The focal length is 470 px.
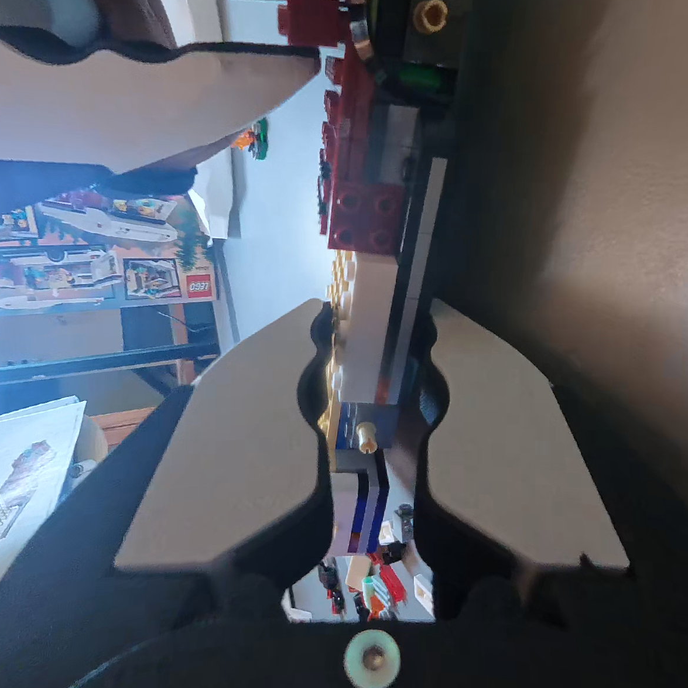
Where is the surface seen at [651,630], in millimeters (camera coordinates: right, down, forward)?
(37, 34, 54)

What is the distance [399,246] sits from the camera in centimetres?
10.9

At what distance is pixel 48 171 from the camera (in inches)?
4.80

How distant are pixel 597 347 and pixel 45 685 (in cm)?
9.9

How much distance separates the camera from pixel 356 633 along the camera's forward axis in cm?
5.2

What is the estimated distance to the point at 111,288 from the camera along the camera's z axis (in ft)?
2.01

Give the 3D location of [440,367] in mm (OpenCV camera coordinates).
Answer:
(21, 5, 99)

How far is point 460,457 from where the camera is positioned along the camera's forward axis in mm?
78

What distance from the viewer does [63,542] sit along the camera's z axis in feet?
0.22

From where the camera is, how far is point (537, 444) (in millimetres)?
80

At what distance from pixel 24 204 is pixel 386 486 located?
0.12 meters

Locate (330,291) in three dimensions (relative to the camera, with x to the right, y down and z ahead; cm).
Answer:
(-0.3, -1.5, 14.1)

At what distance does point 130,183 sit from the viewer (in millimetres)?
140

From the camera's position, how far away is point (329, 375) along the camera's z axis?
0.13 m

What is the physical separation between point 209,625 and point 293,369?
0.174 ft
